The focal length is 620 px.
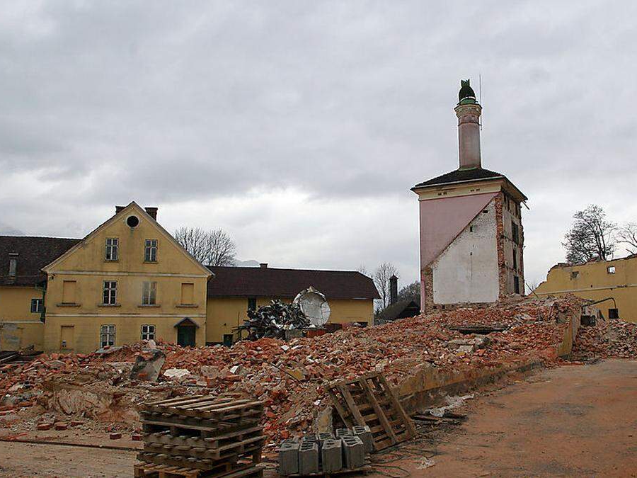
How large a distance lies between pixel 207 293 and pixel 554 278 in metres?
25.5

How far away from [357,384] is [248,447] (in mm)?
2942

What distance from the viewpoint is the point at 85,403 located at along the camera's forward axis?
13.8 meters

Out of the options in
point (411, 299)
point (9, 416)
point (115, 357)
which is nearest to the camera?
point (9, 416)

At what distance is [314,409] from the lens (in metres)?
10.5

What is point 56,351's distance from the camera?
33377 millimetres

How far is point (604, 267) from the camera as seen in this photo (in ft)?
138

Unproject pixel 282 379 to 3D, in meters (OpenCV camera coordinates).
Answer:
(-0.77, 3.00, 13.25)

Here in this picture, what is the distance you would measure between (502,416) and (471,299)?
2214 centimetres

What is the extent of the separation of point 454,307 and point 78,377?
73.0 ft

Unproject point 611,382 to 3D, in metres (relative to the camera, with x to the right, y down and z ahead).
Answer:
(7.00, 3.42, 14.38)

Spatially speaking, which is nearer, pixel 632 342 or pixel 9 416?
pixel 9 416

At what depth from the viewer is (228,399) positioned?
8619 millimetres

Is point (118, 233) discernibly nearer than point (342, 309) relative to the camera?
Yes

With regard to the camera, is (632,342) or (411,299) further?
(411,299)

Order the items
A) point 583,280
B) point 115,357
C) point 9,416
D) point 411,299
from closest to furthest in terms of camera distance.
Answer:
point 9,416
point 115,357
point 583,280
point 411,299

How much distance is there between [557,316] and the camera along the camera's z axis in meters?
23.0

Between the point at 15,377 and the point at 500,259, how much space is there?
76.9 feet

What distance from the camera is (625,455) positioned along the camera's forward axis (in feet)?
27.1

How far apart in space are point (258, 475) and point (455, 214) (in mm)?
27529

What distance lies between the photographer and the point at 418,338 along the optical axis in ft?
66.7

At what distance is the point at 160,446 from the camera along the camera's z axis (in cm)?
789

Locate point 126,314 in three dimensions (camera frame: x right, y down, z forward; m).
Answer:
(-10.56, 4.18, 34.95)
